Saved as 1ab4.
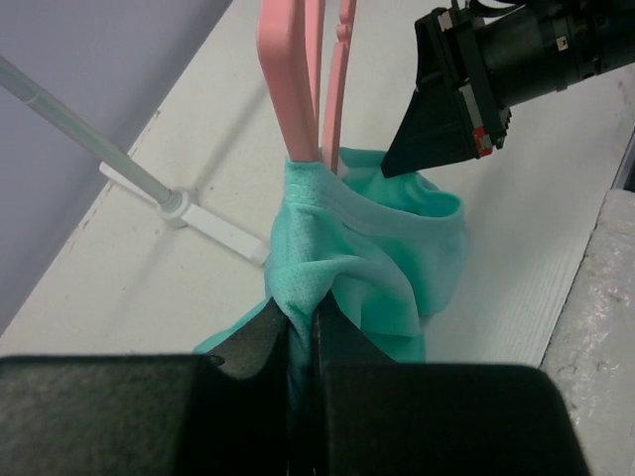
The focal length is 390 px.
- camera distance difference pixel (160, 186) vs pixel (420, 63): 28 cm.
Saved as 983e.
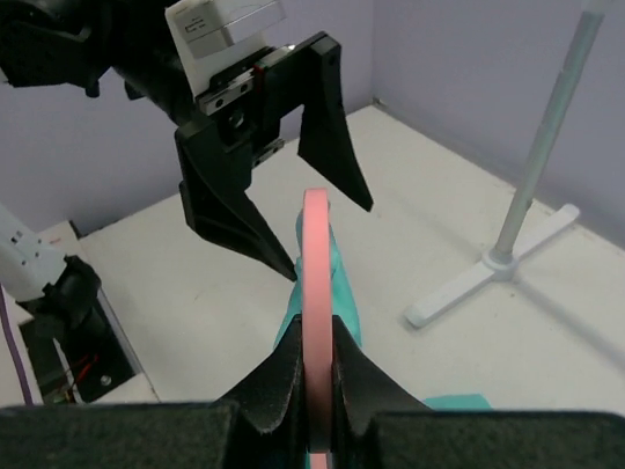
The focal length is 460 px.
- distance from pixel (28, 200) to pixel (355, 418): 88 cm.
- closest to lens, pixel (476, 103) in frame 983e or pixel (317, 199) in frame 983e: Pixel (317, 199) in frame 983e.
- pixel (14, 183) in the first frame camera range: 59 cm.
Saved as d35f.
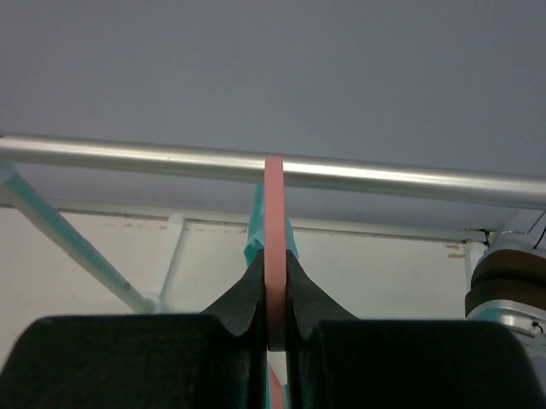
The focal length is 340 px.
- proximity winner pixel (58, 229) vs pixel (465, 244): Pixel (58, 229).
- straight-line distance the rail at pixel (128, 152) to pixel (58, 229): 16 cm.
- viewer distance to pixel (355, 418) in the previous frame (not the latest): 7 cm.
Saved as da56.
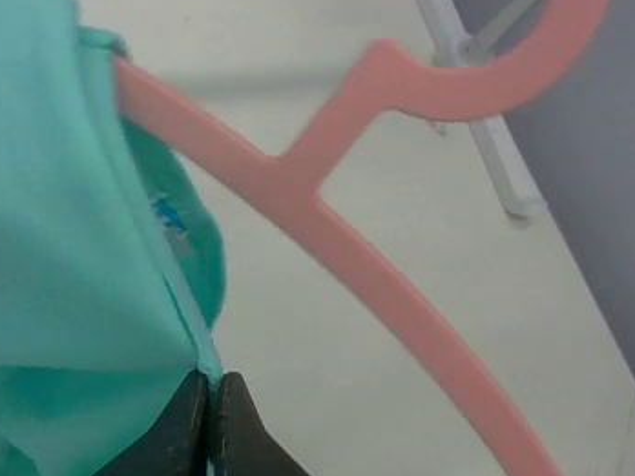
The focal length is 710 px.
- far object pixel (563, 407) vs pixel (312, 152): Pixel (563, 407).
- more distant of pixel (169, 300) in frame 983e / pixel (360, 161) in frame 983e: Pixel (360, 161) in frame 983e.
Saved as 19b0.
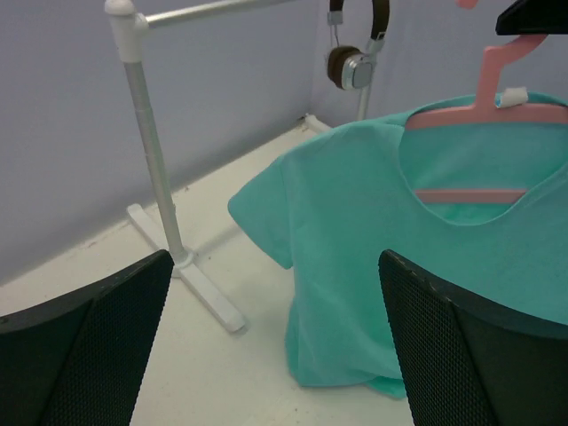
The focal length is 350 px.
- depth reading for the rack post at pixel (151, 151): 48 cm.
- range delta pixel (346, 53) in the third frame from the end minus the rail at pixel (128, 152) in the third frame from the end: 18 cm.
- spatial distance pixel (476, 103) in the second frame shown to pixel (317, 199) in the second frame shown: 86 cm.
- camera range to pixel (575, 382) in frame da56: 69 cm.
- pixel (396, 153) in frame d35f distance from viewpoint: 51 cm.
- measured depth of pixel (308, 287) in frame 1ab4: 11 cm.
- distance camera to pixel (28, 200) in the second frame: 80 cm.
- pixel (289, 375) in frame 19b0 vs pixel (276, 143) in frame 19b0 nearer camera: Pixel (289, 375) in frame 19b0.
